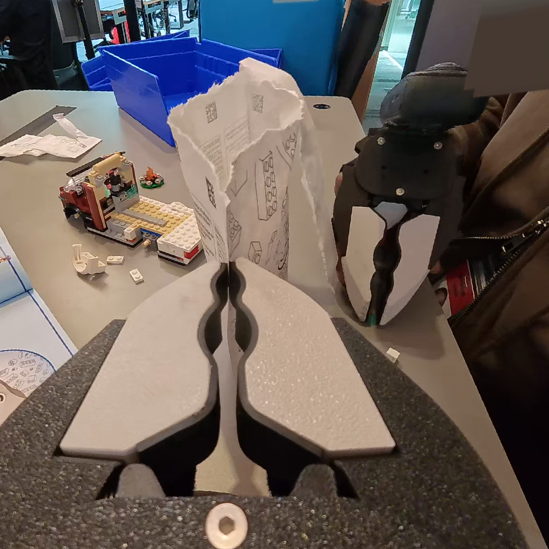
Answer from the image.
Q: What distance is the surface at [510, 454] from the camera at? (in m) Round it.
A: 0.33 metres
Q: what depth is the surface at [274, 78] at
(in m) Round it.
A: 0.16 metres
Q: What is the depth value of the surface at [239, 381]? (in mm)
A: 76 millimetres
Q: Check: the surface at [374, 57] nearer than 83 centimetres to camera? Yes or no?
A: No
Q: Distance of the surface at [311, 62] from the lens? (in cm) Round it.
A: 100 centimetres
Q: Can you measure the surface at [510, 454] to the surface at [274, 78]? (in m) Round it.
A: 0.37 metres
